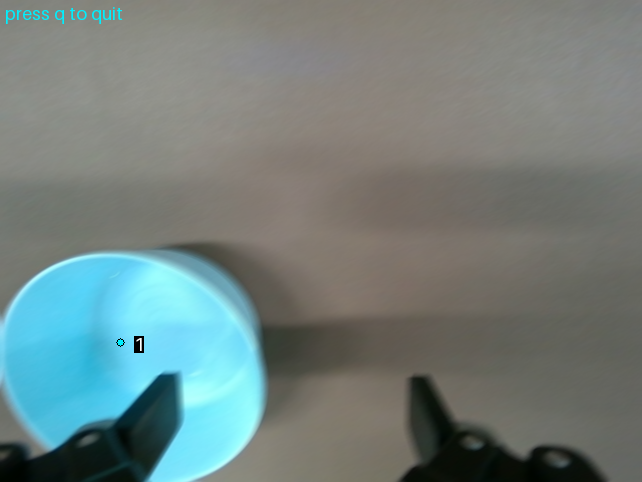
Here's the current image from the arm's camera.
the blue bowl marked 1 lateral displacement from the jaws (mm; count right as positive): -102
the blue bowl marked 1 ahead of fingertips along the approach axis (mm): 52
